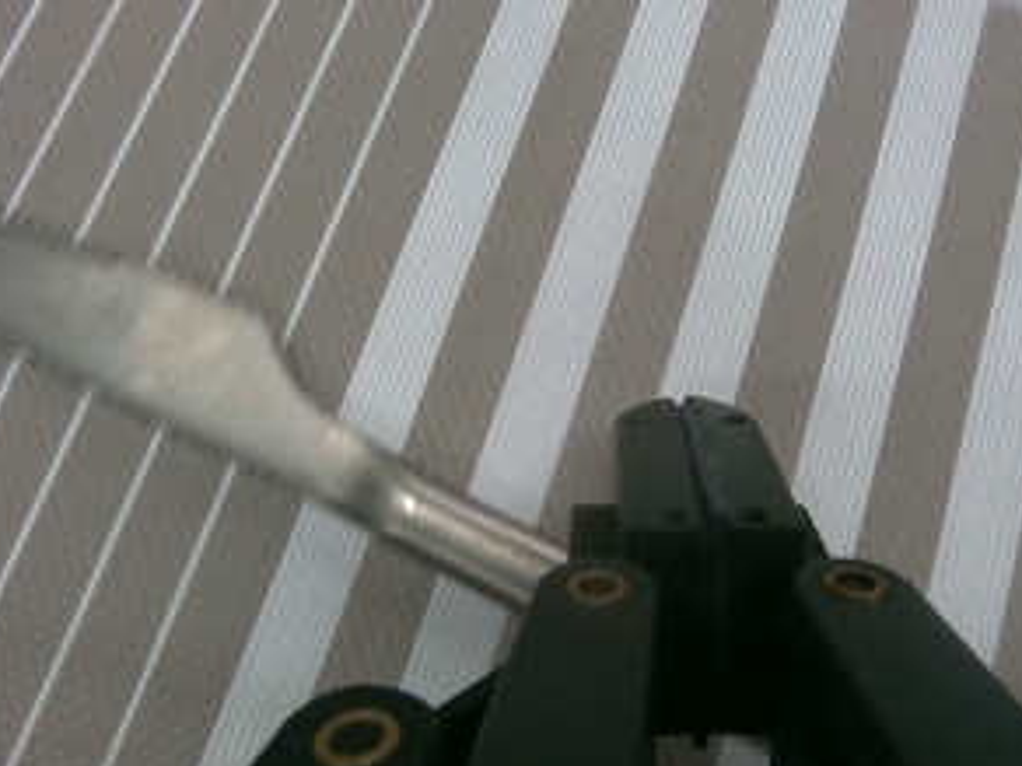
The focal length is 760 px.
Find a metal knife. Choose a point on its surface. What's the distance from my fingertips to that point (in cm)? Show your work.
Where the fingertips would meet: pixel (667, 463), depth ≈ 11.2 cm
Metal knife: pixel (166, 362), depth ≈ 11.5 cm
Ahead = object depth - fingertip depth = 11.5 - 11.2 = 0.3 cm
Right of the fingertips ≈ -7.6 cm
Down from the fingertips ≈ -1.5 cm
Straight-line distance = √(ahead² + right² + down²) = √(0.3² + (-7.6)² + (-1.5)²) = 7.8 cm
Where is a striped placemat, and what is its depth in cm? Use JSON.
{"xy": [957, 264], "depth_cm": 12.0}
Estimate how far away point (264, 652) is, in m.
0.107
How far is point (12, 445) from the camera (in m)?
0.113
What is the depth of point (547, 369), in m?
0.115
